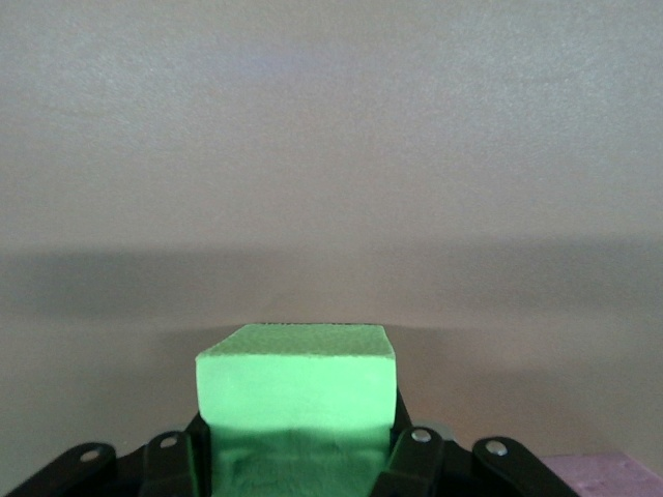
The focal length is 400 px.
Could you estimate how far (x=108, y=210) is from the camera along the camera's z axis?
0.18 metres

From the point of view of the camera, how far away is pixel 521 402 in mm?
188

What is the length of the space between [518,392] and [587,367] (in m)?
0.03

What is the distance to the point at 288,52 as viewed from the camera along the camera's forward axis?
6.50 inches

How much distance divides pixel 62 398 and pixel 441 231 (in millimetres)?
201

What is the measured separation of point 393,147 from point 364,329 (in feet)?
0.26

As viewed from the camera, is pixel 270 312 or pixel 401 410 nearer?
pixel 401 410

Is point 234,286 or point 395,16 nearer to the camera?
point 395,16

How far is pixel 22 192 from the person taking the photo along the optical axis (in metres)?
0.18

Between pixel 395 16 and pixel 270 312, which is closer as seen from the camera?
pixel 395 16

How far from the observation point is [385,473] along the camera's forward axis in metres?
0.09

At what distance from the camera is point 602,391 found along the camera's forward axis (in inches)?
7.31

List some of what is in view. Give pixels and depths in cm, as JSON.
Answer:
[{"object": "green block", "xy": [296, 399], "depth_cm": 11.6}]

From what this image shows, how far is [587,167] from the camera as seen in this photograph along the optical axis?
16.9cm

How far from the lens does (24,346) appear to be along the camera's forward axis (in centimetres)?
19.3

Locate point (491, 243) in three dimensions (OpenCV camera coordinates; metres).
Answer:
(0.069, -0.003, 0.176)

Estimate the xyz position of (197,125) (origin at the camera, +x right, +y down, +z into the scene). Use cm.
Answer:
(-5.9, -5.3, 17.2)
